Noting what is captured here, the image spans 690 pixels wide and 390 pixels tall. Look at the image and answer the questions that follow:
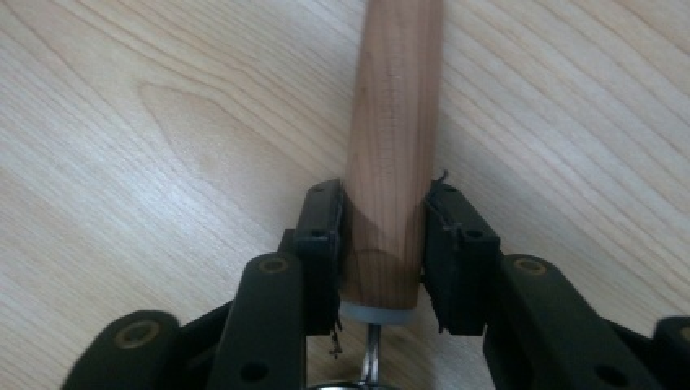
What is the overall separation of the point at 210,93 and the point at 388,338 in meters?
0.10

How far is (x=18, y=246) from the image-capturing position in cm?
11.5

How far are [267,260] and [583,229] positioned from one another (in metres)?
0.11

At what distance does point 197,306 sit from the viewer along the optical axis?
0.12 m

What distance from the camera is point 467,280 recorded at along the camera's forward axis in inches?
2.95

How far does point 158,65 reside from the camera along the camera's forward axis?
0.370ft

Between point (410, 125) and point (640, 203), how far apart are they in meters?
0.09

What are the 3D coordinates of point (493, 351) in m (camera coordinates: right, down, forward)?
(0.031, 0.032, 0.072)

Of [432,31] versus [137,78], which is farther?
[137,78]

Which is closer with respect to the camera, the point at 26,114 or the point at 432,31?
the point at 432,31

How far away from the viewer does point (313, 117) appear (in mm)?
116

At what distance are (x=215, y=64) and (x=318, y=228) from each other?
7.1cm

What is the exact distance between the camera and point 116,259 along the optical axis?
0.12 metres

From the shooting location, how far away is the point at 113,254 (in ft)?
0.38

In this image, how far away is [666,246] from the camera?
11.8 centimetres

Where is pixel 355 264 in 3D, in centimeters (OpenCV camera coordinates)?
(0.3, 1.8, 9.0)

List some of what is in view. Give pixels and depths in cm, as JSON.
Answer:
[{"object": "round light-brown wooden handle", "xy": [389, 155], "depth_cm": 8.7}]
